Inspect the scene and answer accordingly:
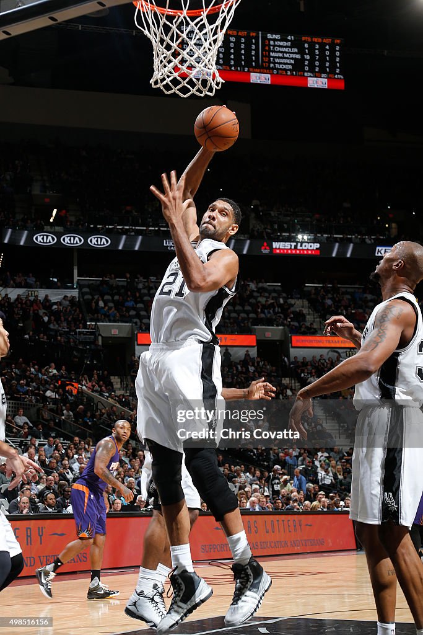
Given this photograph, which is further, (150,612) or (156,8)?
(156,8)

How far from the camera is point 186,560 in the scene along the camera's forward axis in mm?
3938

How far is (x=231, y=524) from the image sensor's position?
12.9 feet

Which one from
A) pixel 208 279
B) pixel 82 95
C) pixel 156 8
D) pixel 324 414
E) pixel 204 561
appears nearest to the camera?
pixel 208 279

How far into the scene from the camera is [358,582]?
8922 mm

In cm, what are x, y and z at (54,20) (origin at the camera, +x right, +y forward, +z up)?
(-138, 619, 261)

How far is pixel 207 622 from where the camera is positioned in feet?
18.5

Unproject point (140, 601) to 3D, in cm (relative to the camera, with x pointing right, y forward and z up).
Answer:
(-43, 420, -169)

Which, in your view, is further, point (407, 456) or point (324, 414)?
point (324, 414)

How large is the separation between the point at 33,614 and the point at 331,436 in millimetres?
13768

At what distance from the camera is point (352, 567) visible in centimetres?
1097

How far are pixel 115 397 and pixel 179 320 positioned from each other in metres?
15.9

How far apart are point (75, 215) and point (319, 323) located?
1014 cm

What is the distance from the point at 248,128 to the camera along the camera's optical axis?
28109 mm

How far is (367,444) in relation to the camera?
14.3ft

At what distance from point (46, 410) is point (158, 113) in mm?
14757

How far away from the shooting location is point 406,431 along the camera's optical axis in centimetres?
432

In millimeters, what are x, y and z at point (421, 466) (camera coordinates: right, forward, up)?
(1290, 4316, -911)

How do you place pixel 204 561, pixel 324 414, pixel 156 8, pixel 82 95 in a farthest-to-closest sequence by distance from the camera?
1. pixel 82 95
2. pixel 324 414
3. pixel 204 561
4. pixel 156 8

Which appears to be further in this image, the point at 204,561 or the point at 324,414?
the point at 324,414

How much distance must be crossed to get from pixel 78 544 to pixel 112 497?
4.42 meters

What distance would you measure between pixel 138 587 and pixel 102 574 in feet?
21.8

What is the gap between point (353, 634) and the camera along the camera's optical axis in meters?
4.95
